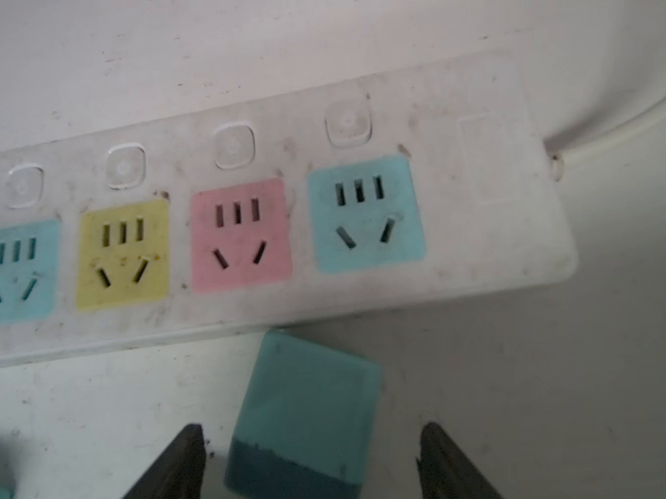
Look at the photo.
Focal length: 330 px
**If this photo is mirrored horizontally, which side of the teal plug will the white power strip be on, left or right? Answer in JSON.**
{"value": "left"}

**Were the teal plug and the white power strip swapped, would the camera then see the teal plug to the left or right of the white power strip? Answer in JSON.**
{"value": "right"}

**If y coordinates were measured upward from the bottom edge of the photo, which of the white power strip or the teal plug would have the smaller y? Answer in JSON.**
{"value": "the teal plug"}

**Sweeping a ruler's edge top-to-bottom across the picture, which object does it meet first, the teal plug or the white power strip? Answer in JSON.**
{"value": "the white power strip"}

